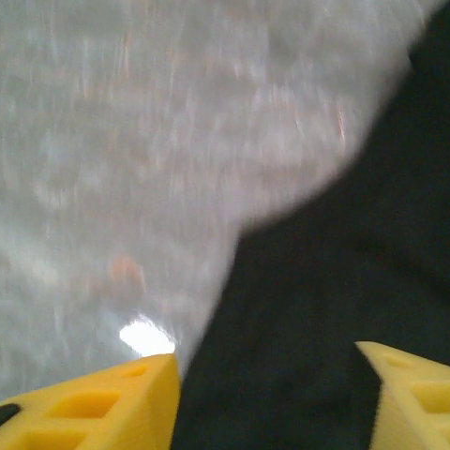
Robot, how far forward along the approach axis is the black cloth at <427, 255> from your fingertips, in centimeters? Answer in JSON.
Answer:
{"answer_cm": 9.5}
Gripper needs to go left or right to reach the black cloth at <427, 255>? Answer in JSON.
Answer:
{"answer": "right"}
